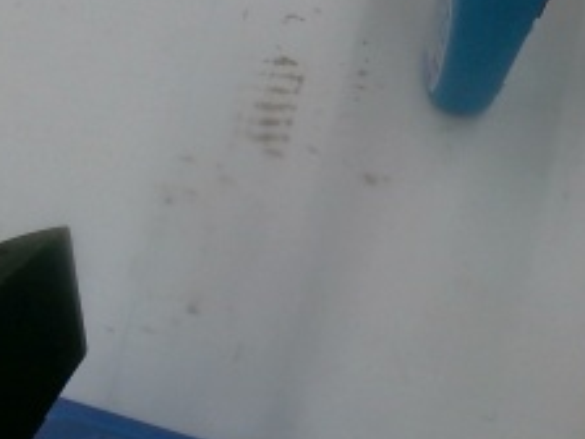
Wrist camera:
- Which object has the greater depth, the bottle at (494, 6) or point (421, 239)?
- point (421, 239)
- What distance is there between point (421, 239) and the bottle at (494, 6)? Round it. Say it as you would aloud.
- six inches
- What's the range from the camera to point (560, 129)? Round it. Say it as you would aloud.
- fourteen inches
